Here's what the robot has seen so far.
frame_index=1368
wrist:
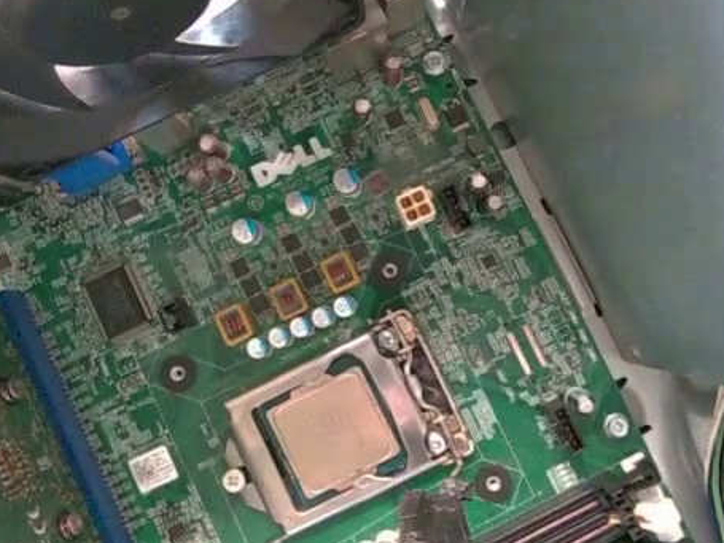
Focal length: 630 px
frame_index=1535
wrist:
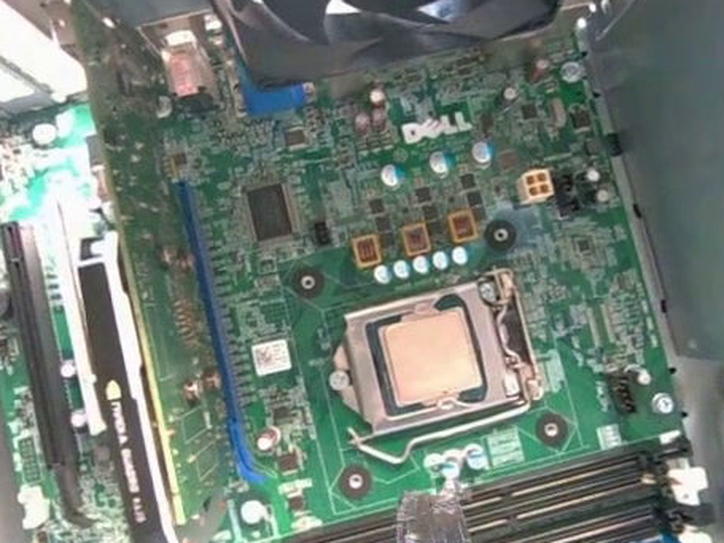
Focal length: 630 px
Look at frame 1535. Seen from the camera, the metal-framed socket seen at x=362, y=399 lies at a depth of twenty-three centimetres.
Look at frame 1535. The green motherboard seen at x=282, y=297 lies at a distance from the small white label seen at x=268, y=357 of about two centimetres.
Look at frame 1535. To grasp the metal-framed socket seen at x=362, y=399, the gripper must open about five centimetres.
